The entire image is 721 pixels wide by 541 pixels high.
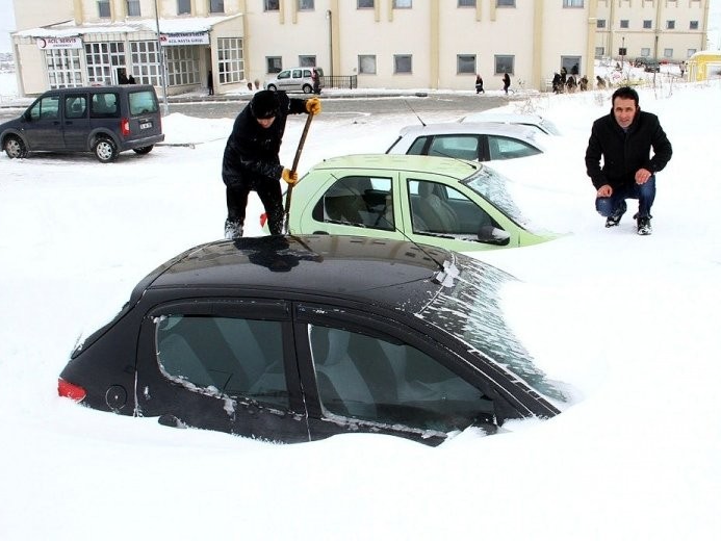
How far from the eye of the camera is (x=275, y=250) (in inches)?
151

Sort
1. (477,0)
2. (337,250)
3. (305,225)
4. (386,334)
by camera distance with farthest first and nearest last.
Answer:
1. (477,0)
2. (305,225)
3. (337,250)
4. (386,334)

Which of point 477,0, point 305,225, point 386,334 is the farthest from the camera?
point 477,0

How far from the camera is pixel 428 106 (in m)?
32.8

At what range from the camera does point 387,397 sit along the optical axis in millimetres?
3056

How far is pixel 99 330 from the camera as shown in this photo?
3.54 m

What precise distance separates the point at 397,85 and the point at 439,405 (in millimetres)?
42725

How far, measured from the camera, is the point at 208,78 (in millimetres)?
44294

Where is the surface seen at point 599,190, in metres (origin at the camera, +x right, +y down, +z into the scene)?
(2.02, -0.67, 6.38)

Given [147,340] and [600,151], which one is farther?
[600,151]

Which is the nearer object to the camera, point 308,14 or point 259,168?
point 259,168

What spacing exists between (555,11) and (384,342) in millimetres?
42304

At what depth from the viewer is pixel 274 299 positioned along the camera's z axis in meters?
3.18

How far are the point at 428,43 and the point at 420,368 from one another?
140 feet

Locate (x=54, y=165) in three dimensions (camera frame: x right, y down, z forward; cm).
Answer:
(-716, -245, 1772)

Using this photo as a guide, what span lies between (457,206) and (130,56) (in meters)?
41.9

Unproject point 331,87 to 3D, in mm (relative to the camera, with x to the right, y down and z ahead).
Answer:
(-1718, -10768, 44572)

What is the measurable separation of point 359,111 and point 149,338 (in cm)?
2800

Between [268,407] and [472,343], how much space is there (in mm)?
877

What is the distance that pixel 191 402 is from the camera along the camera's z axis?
3244 mm

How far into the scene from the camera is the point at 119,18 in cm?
4698

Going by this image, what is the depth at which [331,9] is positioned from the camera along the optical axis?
43.9 metres

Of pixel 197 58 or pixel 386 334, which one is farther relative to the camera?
pixel 197 58
